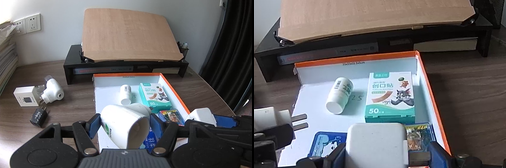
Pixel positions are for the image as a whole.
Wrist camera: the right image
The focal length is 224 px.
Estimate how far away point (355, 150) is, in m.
0.12
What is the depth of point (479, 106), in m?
0.34
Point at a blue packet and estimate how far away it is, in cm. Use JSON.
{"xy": [326, 144], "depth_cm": 26.3}
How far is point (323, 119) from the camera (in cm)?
33.9
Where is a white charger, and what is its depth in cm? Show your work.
Pixel: (375, 158)
Edges: (345, 155), (408, 155)
Apparent size = 408 − 345 = 63 px
True size ≈ 3.6 cm
Distance = focal length × true size / apparent size = 224 × 3.6 / 63 = 12.8 cm
